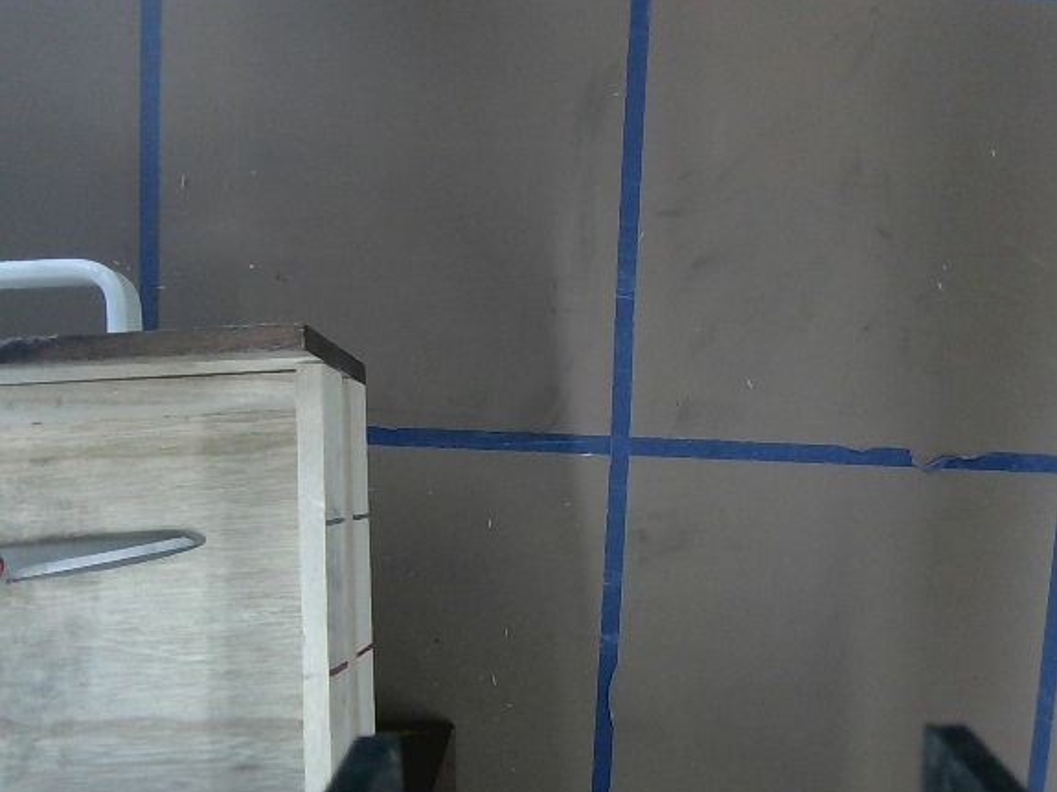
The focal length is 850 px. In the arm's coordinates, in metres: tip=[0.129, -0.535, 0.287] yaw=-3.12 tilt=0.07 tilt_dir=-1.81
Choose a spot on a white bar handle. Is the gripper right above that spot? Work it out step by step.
White bar handle: at (56, 271)
Spot straight below the gripper: (611, 527)
Gap right in the picture ≈ -0.203 m
Gap up in the picture ≈ 0.119 m
Picture right, in the arm's axes = (cos(yaw), sin(yaw)) = (cos(-3.12), sin(-3.12)) = (-1.000, -0.022)
Picture up, in the arm's axes = (-sin(yaw), cos(yaw)) = (0.022, -1.000)
Move = gap right * picture right + gap up * picture up = -0.203 * (-1.000, -0.022) + 0.119 * (0.022, -1.000) = (0.206, -0.115) m
New position = tip + move = (0.129, -0.535) + (0.206, -0.115) = (0.335, -0.650) m
Distance to move = sqrt(0.206^2 + (-0.115)^2) = 0.236 m
Lined up (within 0.02 m)? 0.236 >= 0.02, so no
